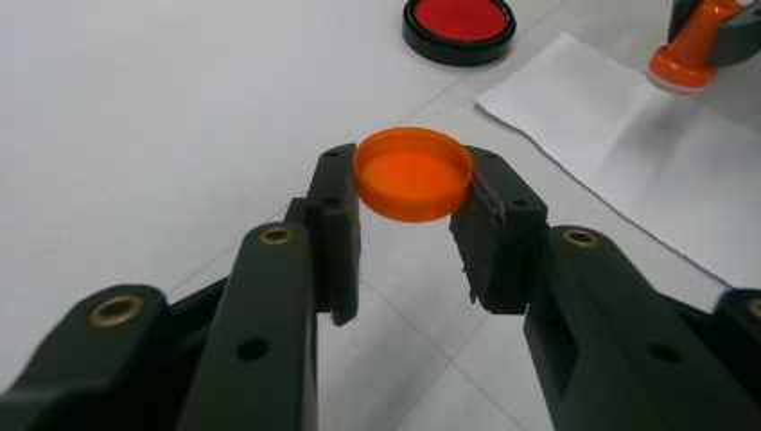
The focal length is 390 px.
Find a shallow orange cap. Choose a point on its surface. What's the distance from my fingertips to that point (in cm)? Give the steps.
Where the fingertips would meet: at (397, 198), depth ≈ 10.8 cm
Shallow orange cap: at (413, 175), depth ≈ 10.3 cm
Ahead = object depth - fingertip depth = 10.3 - 10.8 = -0.5 cm
Right of the fingertips ≈ 0.4 cm
Down from the fingertips ≈ -0.6 cm
Distance = √(ahead² + right² + down²) = √((-0.5)² + 0.4² + (-0.6)²) = 0.9 cm
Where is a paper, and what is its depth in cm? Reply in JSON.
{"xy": [645, 153], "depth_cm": 19.7}
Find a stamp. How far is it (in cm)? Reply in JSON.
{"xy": [691, 56], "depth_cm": 16.3}
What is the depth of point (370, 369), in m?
0.136
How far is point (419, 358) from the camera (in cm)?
13.9
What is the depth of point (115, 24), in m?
0.237
